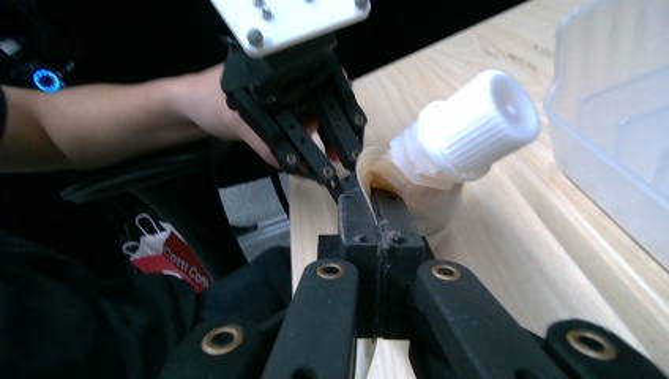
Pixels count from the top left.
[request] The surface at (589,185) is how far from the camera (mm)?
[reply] About 194mm from the camera.
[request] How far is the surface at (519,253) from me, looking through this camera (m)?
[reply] 0.199m or so.
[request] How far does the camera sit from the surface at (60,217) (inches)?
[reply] Roughly 42.8in.
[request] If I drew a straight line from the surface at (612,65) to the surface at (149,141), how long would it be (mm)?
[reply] roughly 382mm
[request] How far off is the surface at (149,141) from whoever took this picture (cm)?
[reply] 34.5cm or so.
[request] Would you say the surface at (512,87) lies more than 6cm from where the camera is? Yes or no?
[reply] yes
